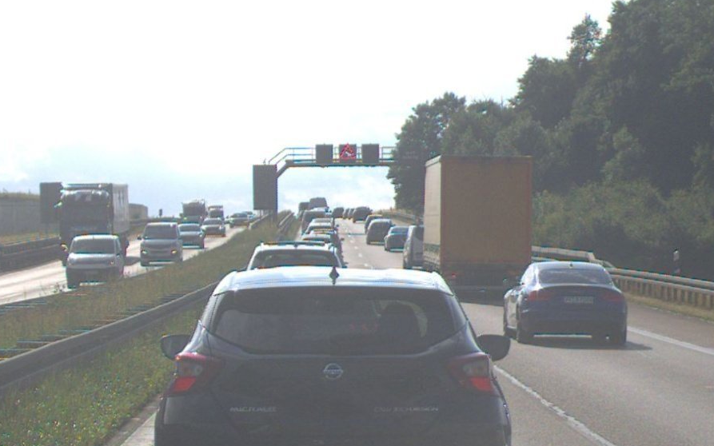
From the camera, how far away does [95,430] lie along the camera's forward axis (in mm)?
20072

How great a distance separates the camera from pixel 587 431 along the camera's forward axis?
77.8 feet

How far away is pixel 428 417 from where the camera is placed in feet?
42.0

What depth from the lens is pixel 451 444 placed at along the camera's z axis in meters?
12.9

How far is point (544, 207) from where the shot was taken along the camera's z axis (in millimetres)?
76131

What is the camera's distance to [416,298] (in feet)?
42.7

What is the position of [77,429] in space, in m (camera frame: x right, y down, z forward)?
(-1.94, 1.43, 19.09)

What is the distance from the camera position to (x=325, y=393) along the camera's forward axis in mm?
12826

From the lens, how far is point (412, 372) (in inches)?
503

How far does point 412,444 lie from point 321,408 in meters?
0.47

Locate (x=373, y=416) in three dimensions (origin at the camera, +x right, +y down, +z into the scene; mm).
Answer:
(80, 904, 12843)

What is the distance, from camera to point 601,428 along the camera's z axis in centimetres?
2417

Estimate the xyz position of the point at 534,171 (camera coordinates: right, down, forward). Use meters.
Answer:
(4.95, -1.43, 76.15)
